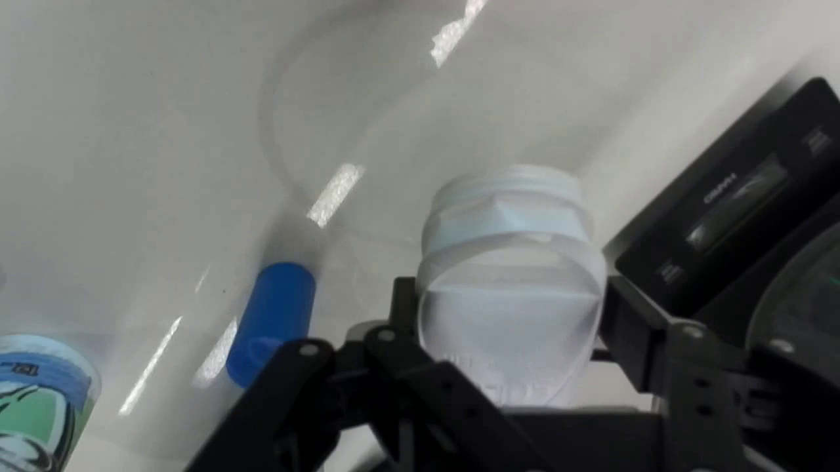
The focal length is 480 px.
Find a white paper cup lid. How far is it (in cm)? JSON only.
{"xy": [512, 262], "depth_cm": 14.4}
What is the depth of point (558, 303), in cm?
14.8
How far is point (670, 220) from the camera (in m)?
0.248
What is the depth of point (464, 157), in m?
0.225
